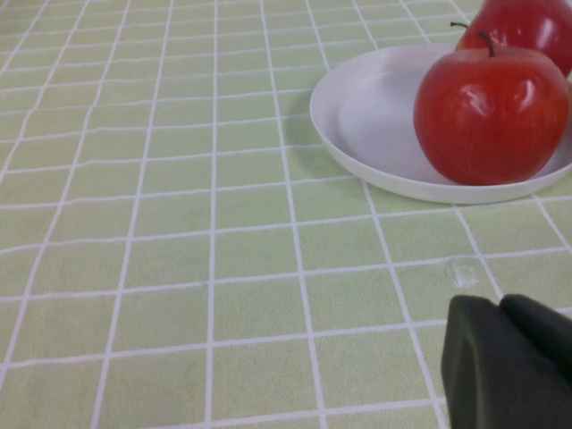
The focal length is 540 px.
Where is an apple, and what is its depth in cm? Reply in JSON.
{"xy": [492, 107], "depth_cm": 28.4}
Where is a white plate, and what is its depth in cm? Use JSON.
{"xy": [362, 102], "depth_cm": 41.2}
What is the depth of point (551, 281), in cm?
27.4
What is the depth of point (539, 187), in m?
0.312
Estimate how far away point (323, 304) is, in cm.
27.2
